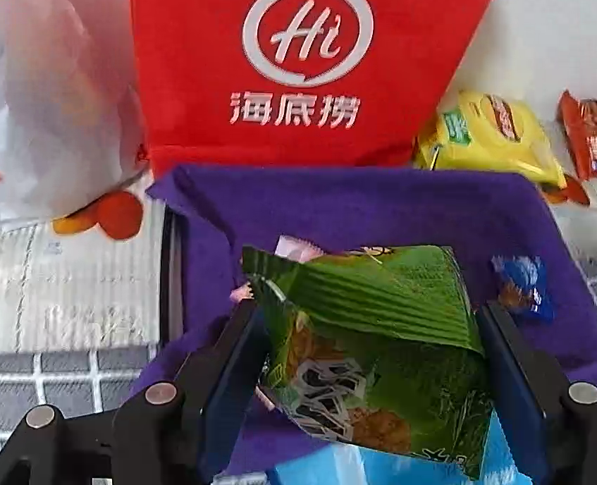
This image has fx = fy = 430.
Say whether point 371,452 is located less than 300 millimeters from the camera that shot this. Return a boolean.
True
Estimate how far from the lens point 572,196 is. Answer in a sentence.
Point 572,196 is at a depth of 431 millimeters.
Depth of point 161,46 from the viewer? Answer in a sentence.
Point 161,46 is at a depth of 243 millimeters.
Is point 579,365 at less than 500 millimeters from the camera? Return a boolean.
True
